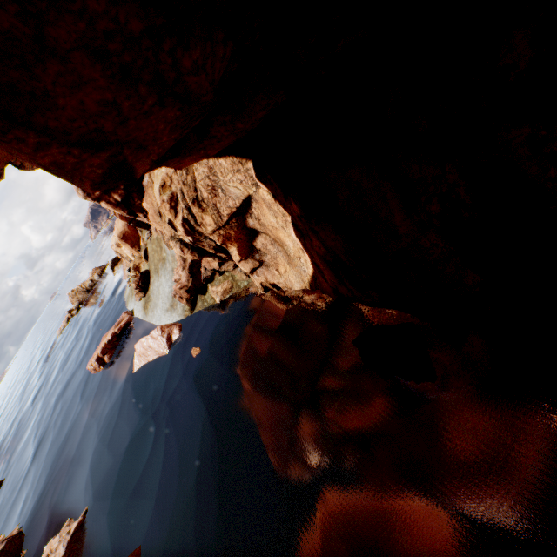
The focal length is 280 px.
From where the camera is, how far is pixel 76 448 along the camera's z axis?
1452 cm

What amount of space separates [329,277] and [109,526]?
10490 millimetres

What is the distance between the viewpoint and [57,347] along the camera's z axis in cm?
4453

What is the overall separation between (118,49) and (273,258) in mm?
5527

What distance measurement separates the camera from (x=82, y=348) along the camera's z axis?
89.2ft

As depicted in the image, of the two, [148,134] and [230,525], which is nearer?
[148,134]

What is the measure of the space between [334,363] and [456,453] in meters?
2.35

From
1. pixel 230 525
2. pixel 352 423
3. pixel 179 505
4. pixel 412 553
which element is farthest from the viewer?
pixel 179 505

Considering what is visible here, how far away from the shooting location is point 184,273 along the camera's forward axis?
1094 cm

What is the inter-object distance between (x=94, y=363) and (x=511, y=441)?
69.4 ft

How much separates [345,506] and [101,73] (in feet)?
19.7

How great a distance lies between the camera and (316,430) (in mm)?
5125

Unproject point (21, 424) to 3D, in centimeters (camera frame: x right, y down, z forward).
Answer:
(-3053, 1731, 3306)

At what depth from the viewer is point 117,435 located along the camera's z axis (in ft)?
37.5

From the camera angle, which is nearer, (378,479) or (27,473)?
(378,479)

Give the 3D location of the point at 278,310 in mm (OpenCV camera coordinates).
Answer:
(12, 866, 7594)

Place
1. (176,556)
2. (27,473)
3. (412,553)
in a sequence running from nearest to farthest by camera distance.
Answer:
(412,553)
(176,556)
(27,473)

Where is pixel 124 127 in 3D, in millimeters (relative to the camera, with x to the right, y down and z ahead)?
(-1570, -1543, 2846)

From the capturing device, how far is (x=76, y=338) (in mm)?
33688

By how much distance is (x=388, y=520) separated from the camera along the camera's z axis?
12.3 ft

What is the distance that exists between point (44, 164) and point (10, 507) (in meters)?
27.3

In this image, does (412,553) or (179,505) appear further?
(179,505)

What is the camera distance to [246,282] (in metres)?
9.53
